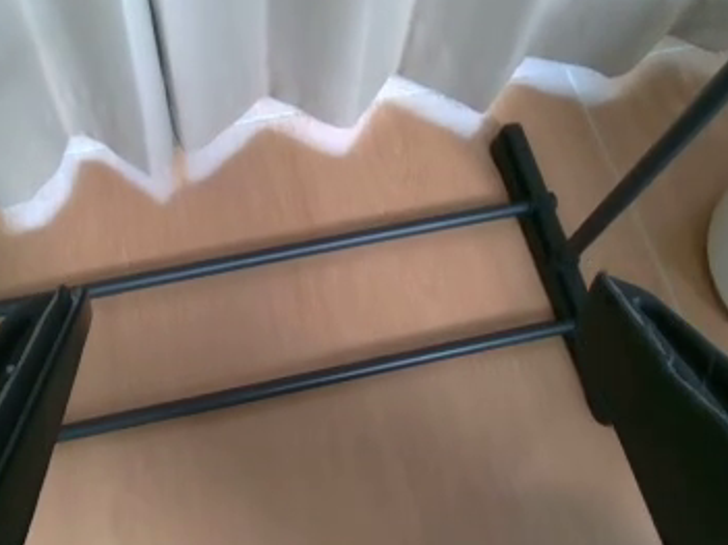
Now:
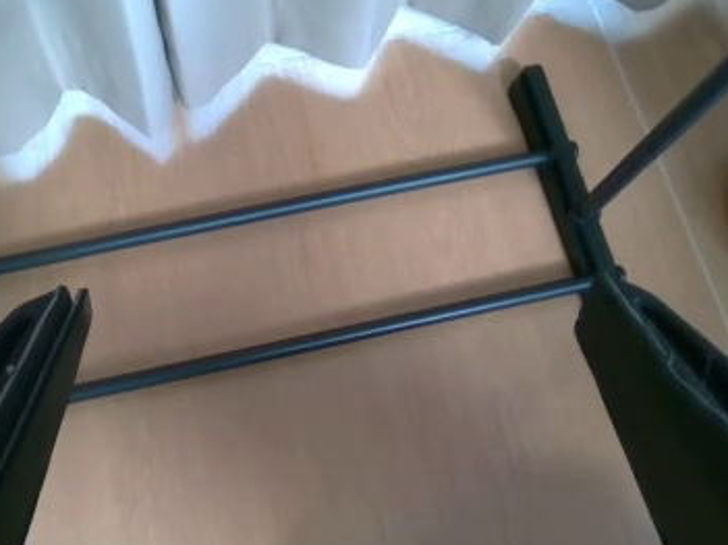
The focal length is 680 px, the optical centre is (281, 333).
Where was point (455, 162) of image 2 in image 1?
[441, 212]
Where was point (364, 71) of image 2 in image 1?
[353, 130]
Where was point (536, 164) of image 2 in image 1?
[517, 214]
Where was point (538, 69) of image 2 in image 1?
[517, 127]
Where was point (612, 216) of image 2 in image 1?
[591, 262]
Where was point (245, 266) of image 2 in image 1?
[242, 309]
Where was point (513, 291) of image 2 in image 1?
[498, 332]
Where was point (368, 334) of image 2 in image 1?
[360, 374]
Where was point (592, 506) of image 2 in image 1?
[580, 541]
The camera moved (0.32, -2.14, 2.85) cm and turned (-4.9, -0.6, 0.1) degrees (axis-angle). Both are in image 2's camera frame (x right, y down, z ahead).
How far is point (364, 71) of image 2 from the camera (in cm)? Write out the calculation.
Same point in image 1: (353, 130)
Lens distortion: small
Corrected for the turn = (353, 130) rotated by (4.9, 0.6, -0.1) degrees = (362, 64)
Shift in y = 64 − 71 = -7 px, too small to triangulate
Depth ≈ 85.8 cm
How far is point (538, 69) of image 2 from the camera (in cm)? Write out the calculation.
Same point in image 1: (517, 127)
Lens distortion: small
Corrected for the turn = (517, 127) rotated by (4.9, 0.6, -0.1) degrees = (532, 60)
Shift in y = 60 − 69 = -9 px, too small to triangulate
Depth ≈ 82.5 cm
